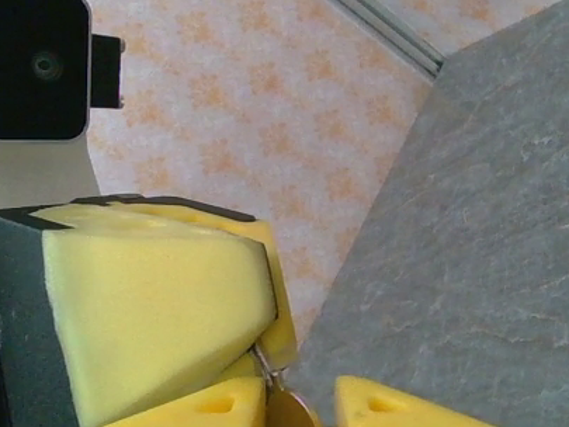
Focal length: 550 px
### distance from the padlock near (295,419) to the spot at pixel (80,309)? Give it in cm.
3.9 cm

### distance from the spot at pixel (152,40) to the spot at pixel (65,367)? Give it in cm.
74.0 cm

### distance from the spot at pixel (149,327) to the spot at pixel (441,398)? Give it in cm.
42.1 cm

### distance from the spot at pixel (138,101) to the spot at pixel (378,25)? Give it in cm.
39.4 cm

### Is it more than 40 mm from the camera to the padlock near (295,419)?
Yes

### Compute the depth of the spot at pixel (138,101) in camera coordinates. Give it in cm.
75.7 cm

